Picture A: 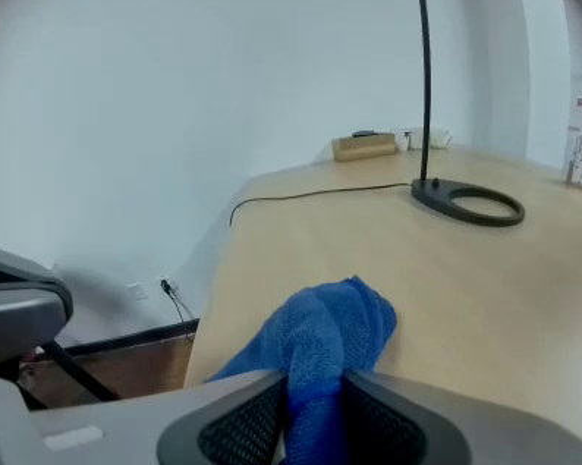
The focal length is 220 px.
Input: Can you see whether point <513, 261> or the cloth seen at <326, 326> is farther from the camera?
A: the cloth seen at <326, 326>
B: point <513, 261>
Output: B: point <513, 261>
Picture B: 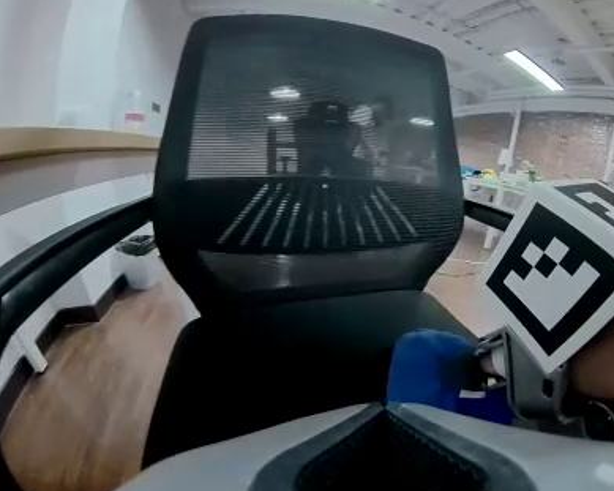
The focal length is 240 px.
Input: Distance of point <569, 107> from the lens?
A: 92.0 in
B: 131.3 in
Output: A: 92.0 in
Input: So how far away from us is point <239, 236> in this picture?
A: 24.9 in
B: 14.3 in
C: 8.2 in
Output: B: 14.3 in
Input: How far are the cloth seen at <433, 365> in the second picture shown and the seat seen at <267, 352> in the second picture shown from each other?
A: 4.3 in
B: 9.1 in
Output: B: 9.1 in
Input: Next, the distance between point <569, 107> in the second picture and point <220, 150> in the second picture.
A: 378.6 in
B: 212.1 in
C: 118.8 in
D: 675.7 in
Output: B: 212.1 in
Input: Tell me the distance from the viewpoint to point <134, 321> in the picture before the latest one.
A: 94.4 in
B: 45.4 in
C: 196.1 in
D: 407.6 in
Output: B: 45.4 in
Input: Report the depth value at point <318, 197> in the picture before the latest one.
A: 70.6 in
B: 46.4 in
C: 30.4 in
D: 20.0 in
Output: D: 20.0 in
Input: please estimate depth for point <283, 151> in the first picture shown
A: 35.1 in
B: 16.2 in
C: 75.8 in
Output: A: 35.1 in
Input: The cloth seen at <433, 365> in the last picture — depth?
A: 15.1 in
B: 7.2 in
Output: B: 7.2 in
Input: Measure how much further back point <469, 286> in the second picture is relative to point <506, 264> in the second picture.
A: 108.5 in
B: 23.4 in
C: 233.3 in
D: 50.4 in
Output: D: 50.4 in
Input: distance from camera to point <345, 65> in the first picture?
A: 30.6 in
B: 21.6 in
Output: A: 30.6 in
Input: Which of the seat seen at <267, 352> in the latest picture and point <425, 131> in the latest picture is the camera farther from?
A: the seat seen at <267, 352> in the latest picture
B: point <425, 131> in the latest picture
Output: B: point <425, 131> in the latest picture
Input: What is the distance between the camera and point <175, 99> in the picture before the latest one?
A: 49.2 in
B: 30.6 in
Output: B: 30.6 in
